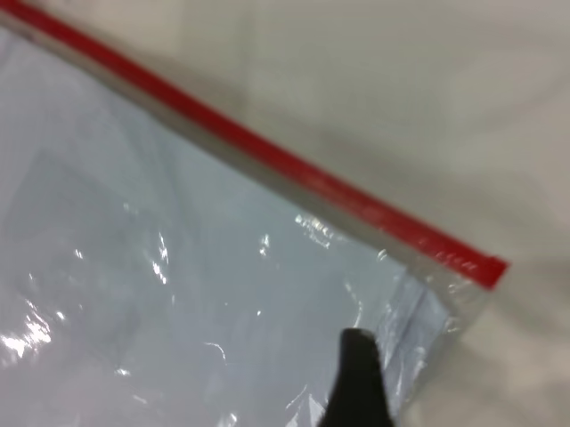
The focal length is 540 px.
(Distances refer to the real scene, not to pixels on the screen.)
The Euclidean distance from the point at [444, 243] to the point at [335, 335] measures 55mm.
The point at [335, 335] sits 213mm from the camera.
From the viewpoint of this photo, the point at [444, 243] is 205mm away.
